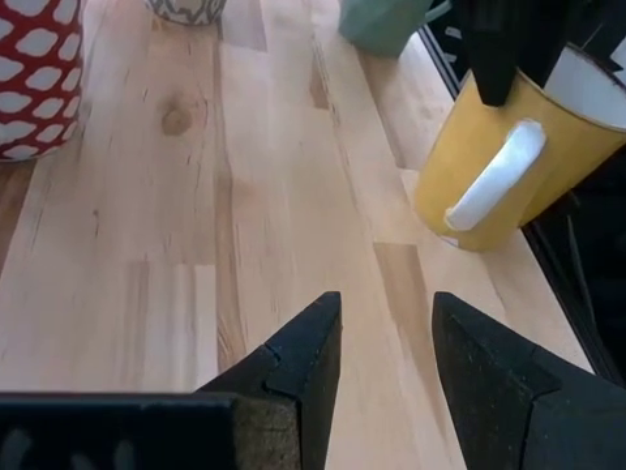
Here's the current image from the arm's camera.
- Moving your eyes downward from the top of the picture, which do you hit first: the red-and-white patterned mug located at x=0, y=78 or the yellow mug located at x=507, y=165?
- the red-and-white patterned mug
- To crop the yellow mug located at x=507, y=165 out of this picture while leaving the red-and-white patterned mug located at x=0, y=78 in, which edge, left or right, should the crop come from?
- right
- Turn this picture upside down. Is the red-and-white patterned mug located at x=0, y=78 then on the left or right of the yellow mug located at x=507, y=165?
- right
